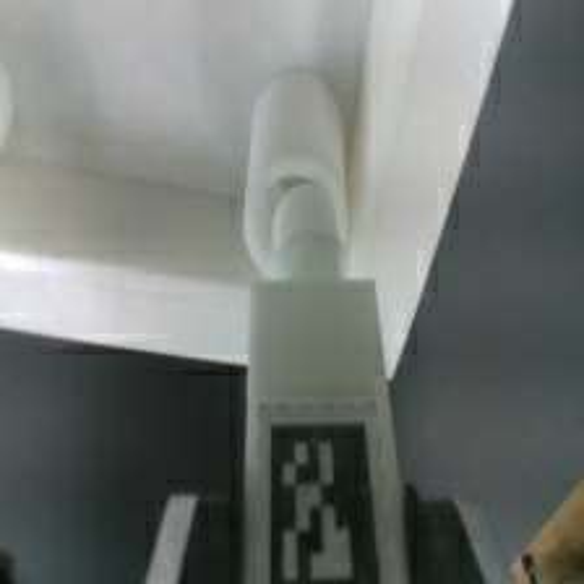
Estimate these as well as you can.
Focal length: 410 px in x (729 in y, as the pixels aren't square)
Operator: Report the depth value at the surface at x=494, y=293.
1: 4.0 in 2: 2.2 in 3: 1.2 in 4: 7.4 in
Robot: 4
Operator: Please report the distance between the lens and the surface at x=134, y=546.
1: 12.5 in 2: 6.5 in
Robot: 1
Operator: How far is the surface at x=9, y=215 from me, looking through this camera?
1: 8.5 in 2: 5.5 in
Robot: 2
